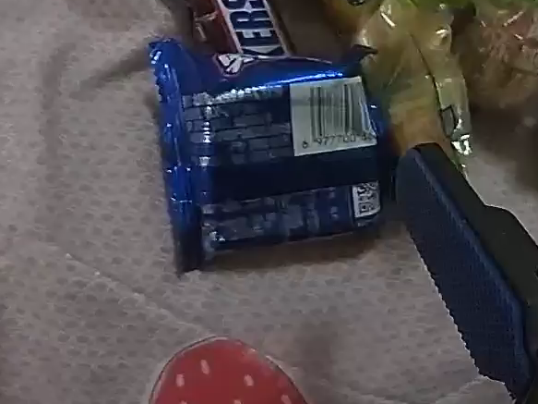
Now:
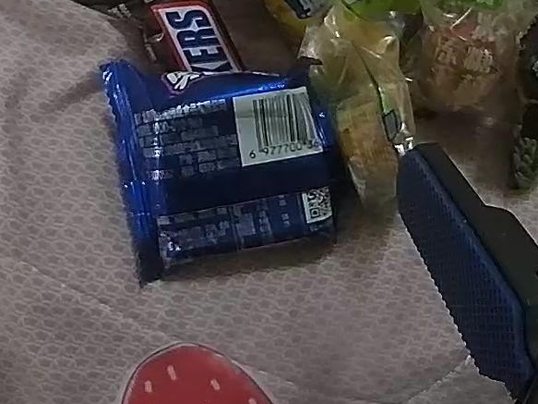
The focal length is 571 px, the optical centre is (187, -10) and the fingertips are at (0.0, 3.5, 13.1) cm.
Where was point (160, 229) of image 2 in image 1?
[204, 218]
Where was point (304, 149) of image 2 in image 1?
[357, 141]
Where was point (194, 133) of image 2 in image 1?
[247, 119]
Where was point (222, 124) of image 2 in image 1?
[277, 111]
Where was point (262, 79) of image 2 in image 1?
[318, 66]
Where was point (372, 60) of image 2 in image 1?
[429, 53]
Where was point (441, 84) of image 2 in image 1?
[489, 81]
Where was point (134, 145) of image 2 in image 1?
[180, 128]
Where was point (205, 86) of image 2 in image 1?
[259, 70]
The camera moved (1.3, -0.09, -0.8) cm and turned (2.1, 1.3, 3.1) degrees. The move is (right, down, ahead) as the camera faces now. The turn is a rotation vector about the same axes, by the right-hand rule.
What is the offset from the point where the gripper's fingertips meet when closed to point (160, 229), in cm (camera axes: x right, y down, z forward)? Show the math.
Same point in image 1: (204, 218)
Lens distortion: too large to triangulate
Estimated depth ≈ 16.2 cm
Right of the camera ≈ -0.8 cm
Down from the camera ≈ 7.2 cm
Offset = (right, down, depth) − fingertips = (-0.8, 7.2, 16.2) − (0.0, 3.5, 13.1) = (-0.8, 3.7, 3.1) cm
Is that point where the fingertips would close? no
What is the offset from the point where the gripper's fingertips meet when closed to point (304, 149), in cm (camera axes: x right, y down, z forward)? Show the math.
Same point in image 1: (357, 141)
Lens distortion: too large to triangulate
Estimated depth ≈ 16.5 cm
Right of the camera ≈ 3.5 cm
Down from the camera ≈ 4.8 cm
Offset = (right, down, depth) − fingertips = (3.5, 4.8, 16.5) − (0.0, 3.5, 13.1) = (3.5, 1.3, 3.4) cm
Is that point where the fingertips would close? no
